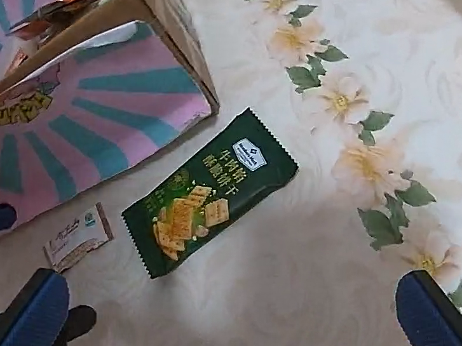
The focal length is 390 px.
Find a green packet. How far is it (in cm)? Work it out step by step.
Position in the image: (244, 164)
Endpoints: (138, 252), (274, 139)
Apparent size = √((274 - 138)² + (252 - 139)²) = 177 px
Physical size ≈ 9.7 cm
Distance from the camera = focal length × physical size / apparent size = 390 × 9.7 / 177 = 21.4 cm
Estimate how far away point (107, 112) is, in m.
0.20
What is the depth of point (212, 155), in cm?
21.7
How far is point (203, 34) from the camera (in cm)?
27.3
